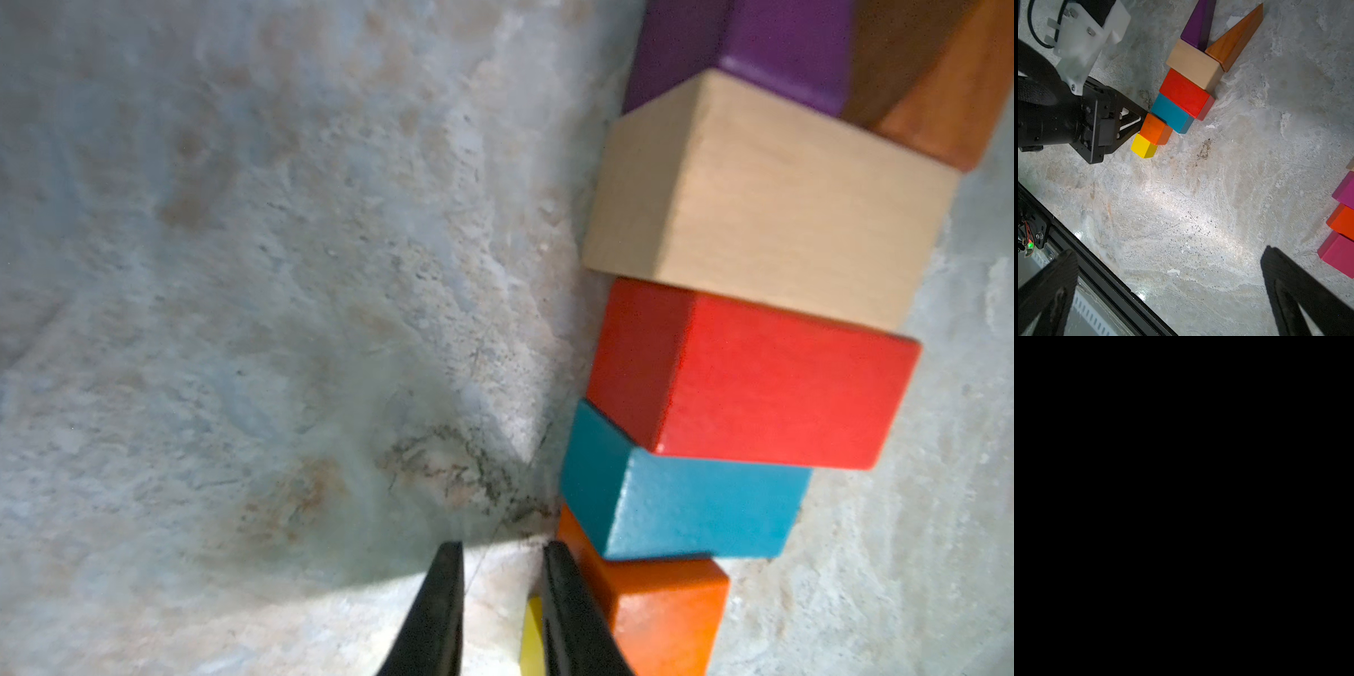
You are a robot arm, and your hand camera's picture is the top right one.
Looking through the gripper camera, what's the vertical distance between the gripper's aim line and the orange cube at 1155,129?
0.8 inches up

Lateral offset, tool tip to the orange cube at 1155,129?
0.6 inches to the left

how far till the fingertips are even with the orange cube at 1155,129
about 6.8 inches

